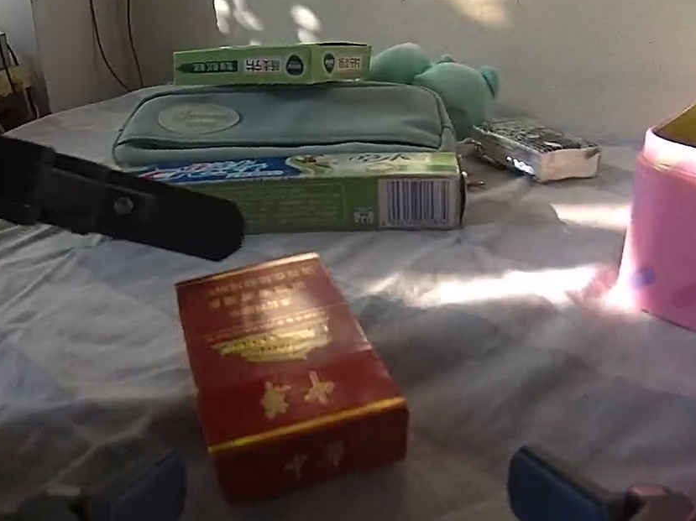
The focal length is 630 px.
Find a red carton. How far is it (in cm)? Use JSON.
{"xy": [300, 403], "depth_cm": 17.3}
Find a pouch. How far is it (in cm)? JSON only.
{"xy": [179, 123], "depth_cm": 40.5}
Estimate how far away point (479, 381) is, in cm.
21.8
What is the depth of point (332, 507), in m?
0.175
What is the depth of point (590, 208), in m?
0.347
